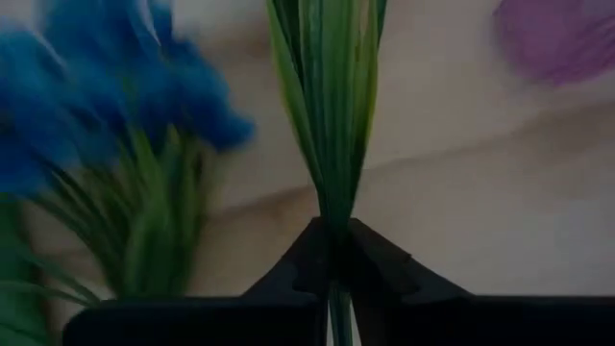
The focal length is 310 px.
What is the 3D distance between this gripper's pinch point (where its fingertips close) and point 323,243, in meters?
0.030

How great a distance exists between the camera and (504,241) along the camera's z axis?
0.175m

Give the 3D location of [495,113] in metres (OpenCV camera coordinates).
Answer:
(0.109, -0.036, 0.181)

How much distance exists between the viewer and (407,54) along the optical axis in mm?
180

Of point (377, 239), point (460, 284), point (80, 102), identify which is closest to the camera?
point (377, 239)

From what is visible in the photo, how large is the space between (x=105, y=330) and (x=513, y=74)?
22.4cm

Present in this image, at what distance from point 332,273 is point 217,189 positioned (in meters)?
0.090

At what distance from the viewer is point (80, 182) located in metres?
0.141

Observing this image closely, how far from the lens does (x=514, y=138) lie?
18.1 centimetres

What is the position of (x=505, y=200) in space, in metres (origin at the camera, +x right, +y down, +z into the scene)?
(0.113, 0.014, 0.177)

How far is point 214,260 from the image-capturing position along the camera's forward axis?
160 millimetres

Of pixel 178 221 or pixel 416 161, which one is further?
pixel 416 161

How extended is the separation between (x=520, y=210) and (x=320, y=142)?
0.149 meters

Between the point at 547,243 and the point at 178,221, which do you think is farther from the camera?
the point at 547,243

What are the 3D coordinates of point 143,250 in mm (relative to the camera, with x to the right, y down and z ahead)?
(-74, 33, 138)

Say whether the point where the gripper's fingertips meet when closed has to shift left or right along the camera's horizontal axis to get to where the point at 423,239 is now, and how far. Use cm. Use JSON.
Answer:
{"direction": "right", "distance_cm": 5.3}

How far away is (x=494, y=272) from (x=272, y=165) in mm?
137

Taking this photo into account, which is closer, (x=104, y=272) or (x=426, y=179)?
(x=104, y=272)

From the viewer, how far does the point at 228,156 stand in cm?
16.6

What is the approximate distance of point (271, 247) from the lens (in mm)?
164

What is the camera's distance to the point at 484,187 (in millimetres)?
176

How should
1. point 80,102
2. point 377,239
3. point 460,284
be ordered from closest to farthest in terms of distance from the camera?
point 377,239 < point 80,102 < point 460,284

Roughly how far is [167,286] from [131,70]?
0.101 metres

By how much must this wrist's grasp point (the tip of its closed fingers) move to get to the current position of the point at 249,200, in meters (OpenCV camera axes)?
(-0.042, -0.006, 0.055)

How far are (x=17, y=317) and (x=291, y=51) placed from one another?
17.5 centimetres

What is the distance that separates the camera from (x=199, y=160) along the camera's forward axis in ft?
0.533

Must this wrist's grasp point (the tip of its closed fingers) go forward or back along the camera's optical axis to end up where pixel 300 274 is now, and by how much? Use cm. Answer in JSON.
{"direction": "back", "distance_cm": 4.5}
